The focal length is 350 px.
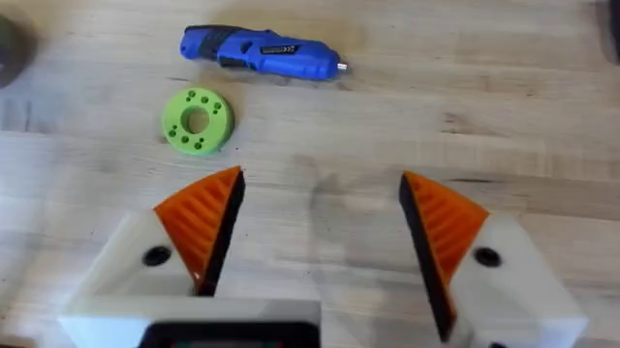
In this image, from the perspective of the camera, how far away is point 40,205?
48.5 cm

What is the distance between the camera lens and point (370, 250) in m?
0.449

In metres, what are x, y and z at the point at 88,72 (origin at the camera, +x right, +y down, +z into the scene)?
(-0.316, -0.137, 0.496)

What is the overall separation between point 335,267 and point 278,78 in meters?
0.259

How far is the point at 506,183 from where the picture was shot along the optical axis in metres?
0.443

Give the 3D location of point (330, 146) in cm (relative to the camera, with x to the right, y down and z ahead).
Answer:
(2.2, -3.0, 46.3)

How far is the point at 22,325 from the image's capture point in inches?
18.69

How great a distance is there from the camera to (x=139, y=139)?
482mm

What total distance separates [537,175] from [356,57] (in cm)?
27.2

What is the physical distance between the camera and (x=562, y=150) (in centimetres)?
44.2

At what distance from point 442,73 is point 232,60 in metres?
0.269

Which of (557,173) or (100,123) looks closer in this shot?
(557,173)

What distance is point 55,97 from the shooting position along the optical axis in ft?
1.630

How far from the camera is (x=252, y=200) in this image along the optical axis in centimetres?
46.5

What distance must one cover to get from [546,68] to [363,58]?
232 millimetres

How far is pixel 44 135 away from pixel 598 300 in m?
0.749

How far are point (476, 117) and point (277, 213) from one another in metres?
0.283

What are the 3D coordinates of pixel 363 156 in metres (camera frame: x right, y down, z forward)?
(0.064, -0.017, 0.459)

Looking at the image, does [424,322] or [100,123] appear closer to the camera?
[424,322]

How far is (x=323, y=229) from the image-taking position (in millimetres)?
455
